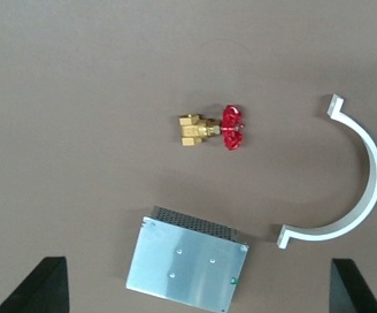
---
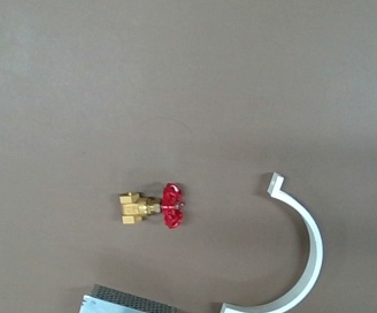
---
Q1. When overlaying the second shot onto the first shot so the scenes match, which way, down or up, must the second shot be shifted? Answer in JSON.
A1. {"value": "up"}

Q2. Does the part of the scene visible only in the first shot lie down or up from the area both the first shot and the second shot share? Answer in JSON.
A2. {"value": "down"}

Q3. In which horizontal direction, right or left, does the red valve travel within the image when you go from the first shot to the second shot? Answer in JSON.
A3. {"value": "left"}

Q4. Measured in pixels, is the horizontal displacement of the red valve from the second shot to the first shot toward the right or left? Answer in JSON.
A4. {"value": "right"}

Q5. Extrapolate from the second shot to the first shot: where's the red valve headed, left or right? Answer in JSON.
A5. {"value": "right"}

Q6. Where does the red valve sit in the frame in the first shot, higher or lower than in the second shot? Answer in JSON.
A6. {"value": "higher"}

